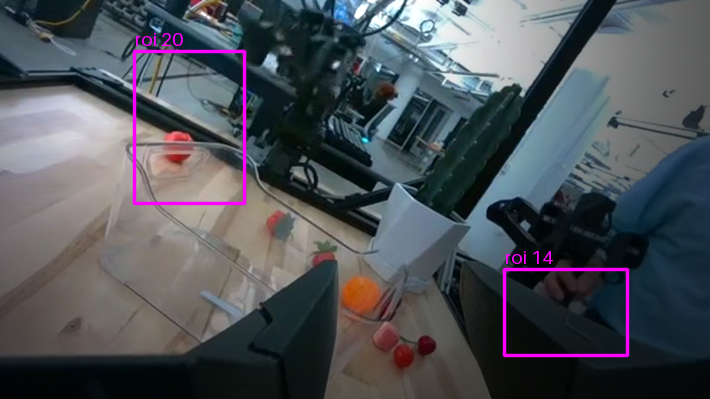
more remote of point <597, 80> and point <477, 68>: Point <477, 68>.
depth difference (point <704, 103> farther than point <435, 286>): 2.85 m.
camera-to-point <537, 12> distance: 4.05 m.
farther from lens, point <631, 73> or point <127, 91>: Point <631, 73>.
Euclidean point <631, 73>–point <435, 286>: 4.13 m.
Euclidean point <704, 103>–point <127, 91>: 4.61 m.
